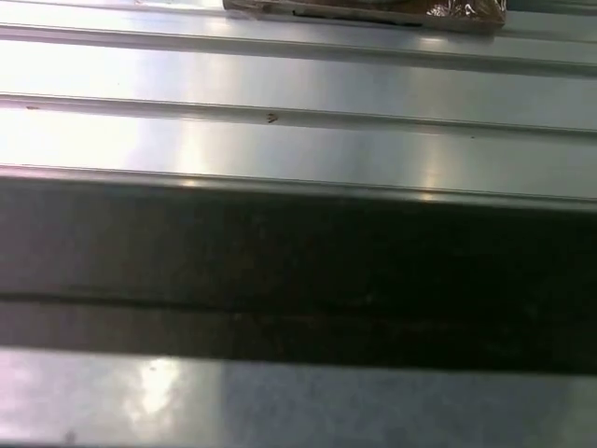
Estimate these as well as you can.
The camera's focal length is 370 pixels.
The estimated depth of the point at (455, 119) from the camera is 206 mm.
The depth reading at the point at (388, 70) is 211 mm.
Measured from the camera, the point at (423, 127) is 208 mm away.
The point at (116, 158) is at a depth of 193 mm.
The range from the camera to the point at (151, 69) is 206 mm.
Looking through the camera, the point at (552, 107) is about 209 mm away.
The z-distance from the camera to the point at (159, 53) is 207 mm.
